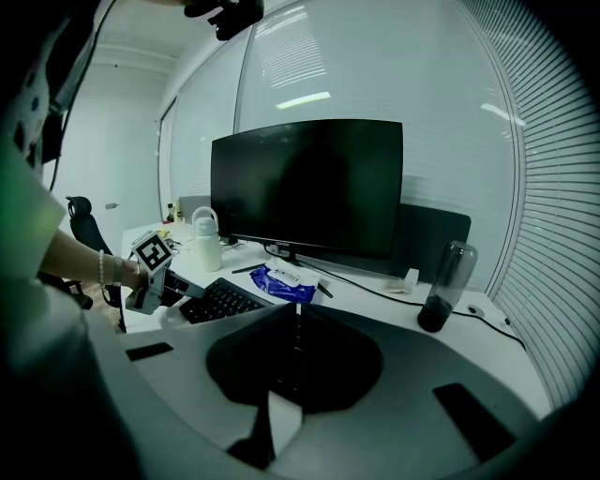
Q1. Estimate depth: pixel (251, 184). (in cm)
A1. Roughly 41.3 centimeters.

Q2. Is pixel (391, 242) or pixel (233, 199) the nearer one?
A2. Should be pixel (391, 242).

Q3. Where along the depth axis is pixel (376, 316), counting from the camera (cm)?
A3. Approximately 28.8 centimeters.

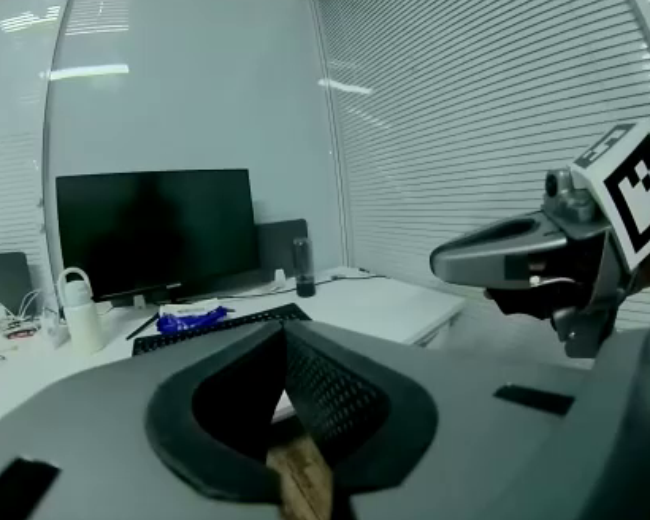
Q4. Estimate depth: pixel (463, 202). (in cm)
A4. Roughly 68.8 centimeters.

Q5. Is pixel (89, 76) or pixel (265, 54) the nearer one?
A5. Should be pixel (89, 76).

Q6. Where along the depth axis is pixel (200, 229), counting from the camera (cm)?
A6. Approximately 68.7 centimeters.

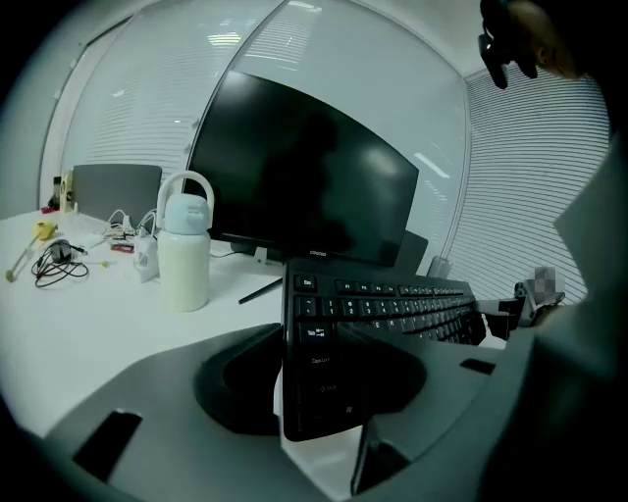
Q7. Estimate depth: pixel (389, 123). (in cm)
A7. Roughly 45.7 centimeters.

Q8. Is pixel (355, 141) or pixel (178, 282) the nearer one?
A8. Should be pixel (178, 282).

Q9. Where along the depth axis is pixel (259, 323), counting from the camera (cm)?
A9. Approximately 23.1 centimeters.

